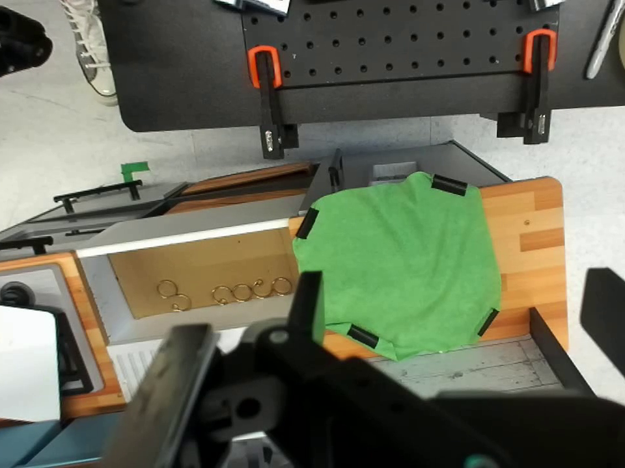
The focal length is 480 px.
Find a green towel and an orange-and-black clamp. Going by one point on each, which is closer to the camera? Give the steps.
Green towel: at (396, 244), depth ≈ 70.8 cm
Orange-and-black clamp: at (277, 134), depth ≈ 48.2 cm
Compare the depths: 48.2 < 70.8
Answer: orange-and-black clamp
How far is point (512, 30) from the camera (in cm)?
48.7
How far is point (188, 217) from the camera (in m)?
0.851
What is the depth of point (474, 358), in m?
0.744
